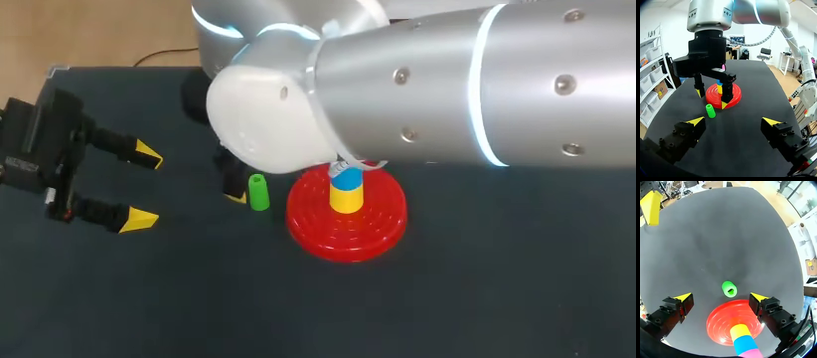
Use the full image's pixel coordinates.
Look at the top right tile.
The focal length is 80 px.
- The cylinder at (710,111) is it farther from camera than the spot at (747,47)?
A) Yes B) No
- B
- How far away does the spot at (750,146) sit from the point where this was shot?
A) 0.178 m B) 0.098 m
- A
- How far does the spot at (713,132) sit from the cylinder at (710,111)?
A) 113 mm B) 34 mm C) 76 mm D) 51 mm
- C
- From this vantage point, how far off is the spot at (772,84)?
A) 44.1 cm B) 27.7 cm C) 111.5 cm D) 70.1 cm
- A
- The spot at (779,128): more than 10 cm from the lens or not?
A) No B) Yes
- A
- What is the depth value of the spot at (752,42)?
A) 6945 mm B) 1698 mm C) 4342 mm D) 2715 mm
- D
